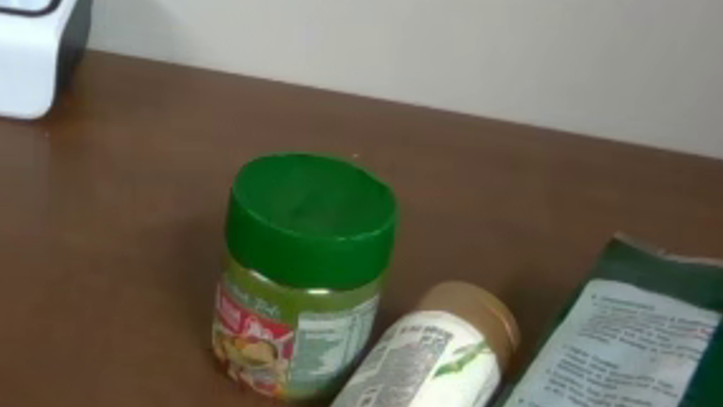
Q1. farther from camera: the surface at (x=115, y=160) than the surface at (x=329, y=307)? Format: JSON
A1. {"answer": true}

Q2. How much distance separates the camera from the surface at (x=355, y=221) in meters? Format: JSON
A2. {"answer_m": 0.316}

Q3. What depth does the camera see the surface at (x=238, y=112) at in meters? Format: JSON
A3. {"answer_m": 0.575}

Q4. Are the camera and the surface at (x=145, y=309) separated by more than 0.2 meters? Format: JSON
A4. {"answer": true}

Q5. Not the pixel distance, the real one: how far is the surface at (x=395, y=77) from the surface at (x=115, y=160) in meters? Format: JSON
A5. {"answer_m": 0.237}

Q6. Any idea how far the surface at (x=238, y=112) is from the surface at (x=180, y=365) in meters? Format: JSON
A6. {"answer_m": 0.262}

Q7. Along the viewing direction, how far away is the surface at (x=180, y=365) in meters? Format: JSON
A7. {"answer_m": 0.349}

